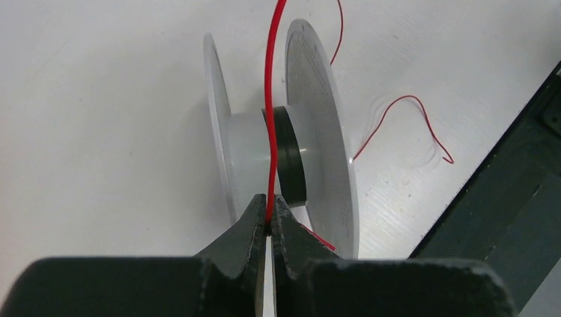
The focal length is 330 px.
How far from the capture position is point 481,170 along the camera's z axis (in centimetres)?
37.4

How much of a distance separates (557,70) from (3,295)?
67.7cm

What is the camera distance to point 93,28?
36.3cm

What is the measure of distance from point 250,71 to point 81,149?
0.681 feet

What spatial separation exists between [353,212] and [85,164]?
31.2cm

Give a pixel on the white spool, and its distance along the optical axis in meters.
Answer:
[320, 136], 0.207 meters

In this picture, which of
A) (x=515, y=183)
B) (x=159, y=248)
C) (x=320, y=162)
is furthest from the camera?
(x=515, y=183)

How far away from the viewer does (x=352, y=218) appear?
17.1cm

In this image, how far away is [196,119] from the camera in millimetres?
360

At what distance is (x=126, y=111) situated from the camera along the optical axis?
0.356 meters

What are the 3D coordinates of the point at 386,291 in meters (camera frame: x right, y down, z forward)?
(0.010, 0.012, 0.030)

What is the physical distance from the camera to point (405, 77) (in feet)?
1.235

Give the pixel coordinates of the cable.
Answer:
(268, 91)

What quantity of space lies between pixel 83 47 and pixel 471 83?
450mm

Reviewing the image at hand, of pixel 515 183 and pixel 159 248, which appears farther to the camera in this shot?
pixel 515 183

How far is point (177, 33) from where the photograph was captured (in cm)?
36.8

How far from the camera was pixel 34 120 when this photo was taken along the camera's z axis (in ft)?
1.145

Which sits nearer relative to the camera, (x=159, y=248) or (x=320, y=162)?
(x=320, y=162)

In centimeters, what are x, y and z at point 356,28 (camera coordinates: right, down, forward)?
(8.8, -15.1, 37.9)
